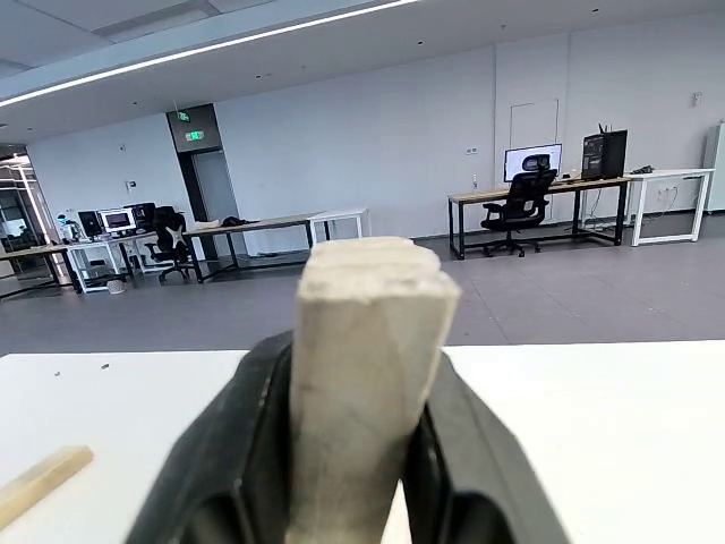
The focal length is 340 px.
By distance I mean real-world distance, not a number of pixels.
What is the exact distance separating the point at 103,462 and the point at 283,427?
0.365 meters

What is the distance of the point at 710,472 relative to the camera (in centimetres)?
22.5

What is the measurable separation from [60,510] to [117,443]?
0.078m

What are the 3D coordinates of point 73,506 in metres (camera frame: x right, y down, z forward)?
(-0.234, 0.170, 0.277)

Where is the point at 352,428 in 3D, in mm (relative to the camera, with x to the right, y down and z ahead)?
(-1, 24, 62)

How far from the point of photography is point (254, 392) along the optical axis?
0.211 ft

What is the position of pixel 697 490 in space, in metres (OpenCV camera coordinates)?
(0.219, 0.125, 0.217)

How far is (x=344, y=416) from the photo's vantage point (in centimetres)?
6.1

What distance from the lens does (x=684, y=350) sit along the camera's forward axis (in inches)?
13.88

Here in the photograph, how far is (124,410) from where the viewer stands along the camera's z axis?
1.327ft

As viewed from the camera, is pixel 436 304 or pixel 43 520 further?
pixel 43 520

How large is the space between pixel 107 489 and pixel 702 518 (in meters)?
0.431

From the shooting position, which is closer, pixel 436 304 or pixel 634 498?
pixel 436 304

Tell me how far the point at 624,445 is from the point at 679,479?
3.8 centimetres

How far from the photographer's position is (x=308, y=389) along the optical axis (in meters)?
0.060

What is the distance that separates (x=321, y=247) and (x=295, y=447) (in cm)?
4.3

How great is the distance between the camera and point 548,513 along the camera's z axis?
53 millimetres

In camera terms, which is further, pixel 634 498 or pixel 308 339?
pixel 634 498

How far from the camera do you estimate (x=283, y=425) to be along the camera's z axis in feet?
0.214

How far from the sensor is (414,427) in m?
0.063

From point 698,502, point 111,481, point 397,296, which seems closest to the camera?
point 397,296

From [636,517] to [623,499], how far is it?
0.013m

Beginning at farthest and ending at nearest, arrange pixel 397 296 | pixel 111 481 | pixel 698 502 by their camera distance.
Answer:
1. pixel 111 481
2. pixel 698 502
3. pixel 397 296
